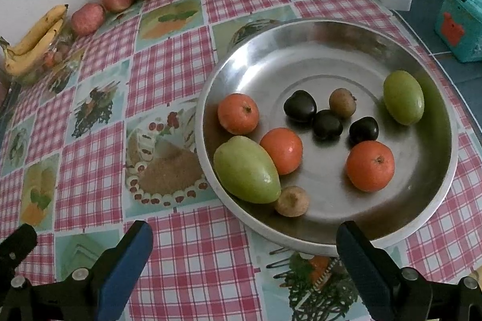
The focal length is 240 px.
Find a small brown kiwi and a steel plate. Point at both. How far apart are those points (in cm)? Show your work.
Small brown kiwi: at (293, 201), depth ≈ 17.0 cm
Steel plate: at (315, 56), depth ≈ 24.1 cm
Offset in the image plane ≈ 14.7 cm
Depth offset = 24.1 − 17.0 = 7.1 cm
Total distance = √(offset in the image plane² + depth offset²) = √(14.7² + 7.1²) = 16.3 cm
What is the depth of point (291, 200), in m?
0.171
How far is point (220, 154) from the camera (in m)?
0.168
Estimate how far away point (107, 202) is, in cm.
22.8
